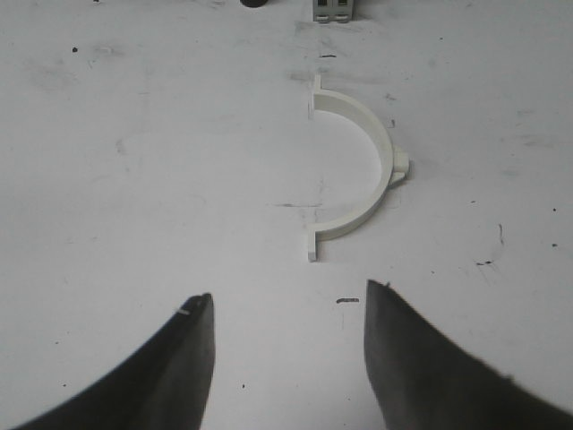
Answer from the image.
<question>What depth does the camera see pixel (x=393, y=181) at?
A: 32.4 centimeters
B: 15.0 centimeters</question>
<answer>A</answer>
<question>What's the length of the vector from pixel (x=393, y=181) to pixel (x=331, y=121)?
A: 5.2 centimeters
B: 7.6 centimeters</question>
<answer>B</answer>
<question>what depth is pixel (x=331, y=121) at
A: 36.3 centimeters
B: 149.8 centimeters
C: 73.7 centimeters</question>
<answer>A</answer>
